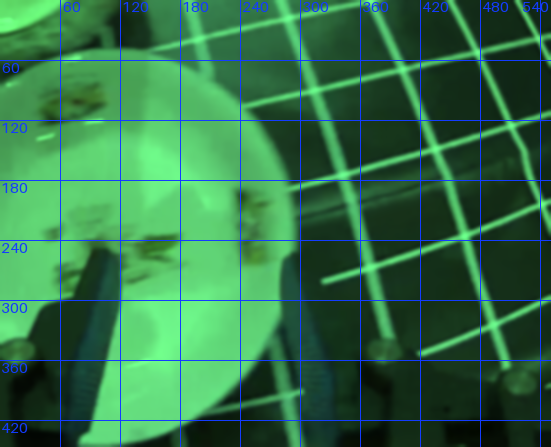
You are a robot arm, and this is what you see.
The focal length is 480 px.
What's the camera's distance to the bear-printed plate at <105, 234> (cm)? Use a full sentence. The distance from the camera to the bear-printed plate at <105, 234> is 21.8 centimeters.
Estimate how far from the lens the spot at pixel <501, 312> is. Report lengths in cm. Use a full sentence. Seen from the camera, the spot at pixel <501, 312> lies at a depth of 22.1 centimeters.
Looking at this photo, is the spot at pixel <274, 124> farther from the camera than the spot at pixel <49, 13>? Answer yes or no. yes
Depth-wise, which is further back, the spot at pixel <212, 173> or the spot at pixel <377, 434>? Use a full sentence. Checking the spot at pixel <212, 173> against the spot at pixel <377, 434>, the farther from the camera turns out to be the spot at pixel <212, 173>.
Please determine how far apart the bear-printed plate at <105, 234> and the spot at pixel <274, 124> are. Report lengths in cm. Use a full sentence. Going straight from the bear-printed plate at <105, 234> to the spot at pixel <274, 124> covers 10.1 centimeters.
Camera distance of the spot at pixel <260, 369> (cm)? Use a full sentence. In this image, the depth of the spot at pixel <260, 369> is roughly 21.3 centimeters.
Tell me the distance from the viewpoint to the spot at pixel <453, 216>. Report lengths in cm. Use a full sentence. The camera's distance to the spot at pixel <453, 216> comes out to 23.0 centimeters.
